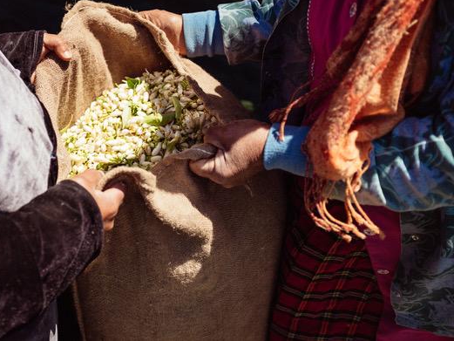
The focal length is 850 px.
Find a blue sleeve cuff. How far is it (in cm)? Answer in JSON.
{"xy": [286, 150], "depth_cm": 155.9}
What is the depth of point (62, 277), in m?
1.438
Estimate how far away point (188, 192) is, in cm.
168.4
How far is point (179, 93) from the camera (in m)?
1.921
